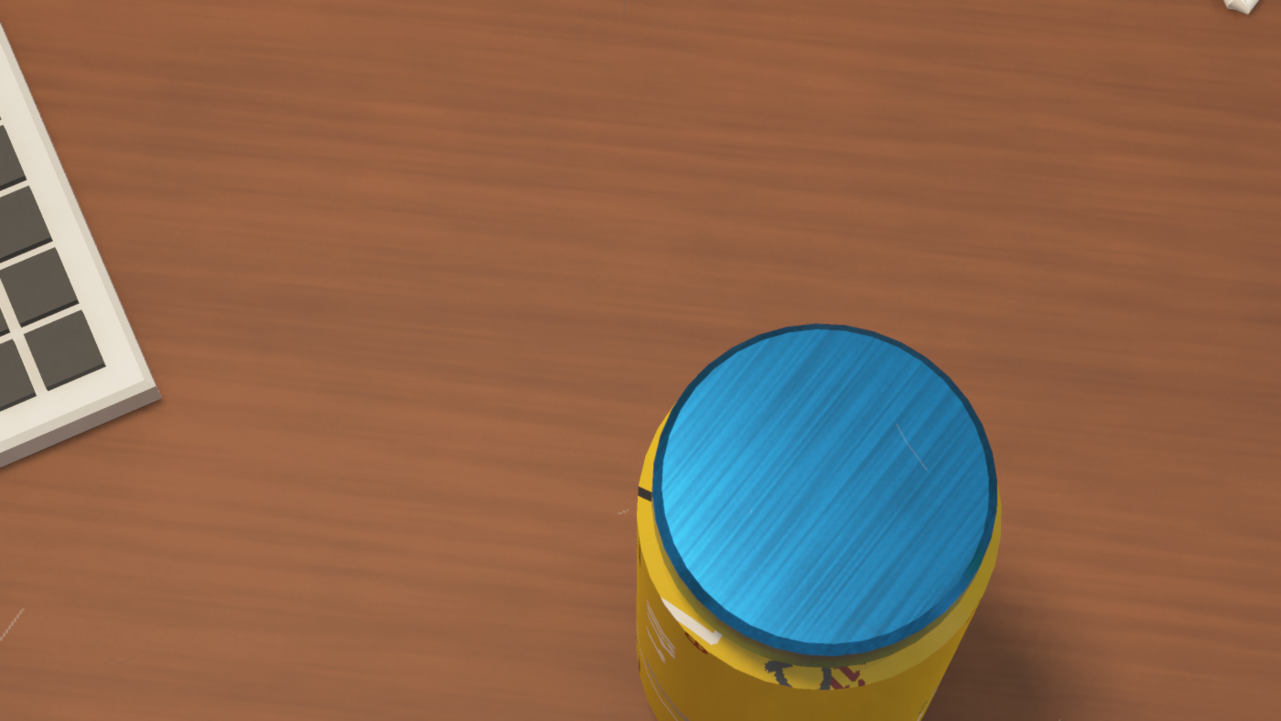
[request] Pixel x=697, y=712 or pixel x=47, y=143, farther from camera?
[reply] Pixel x=47, y=143, I'd say.
[request] Estimate depth: the jar near x=812, y=532. I need it in mm. No need to be exact.
[reply] Roughly 556 millimeters.
[request] quick q: pixel x=704, y=684 farther from cam than pixel x=1059, y=333? Write 1 for yes and 0 for no.
[reply] 0
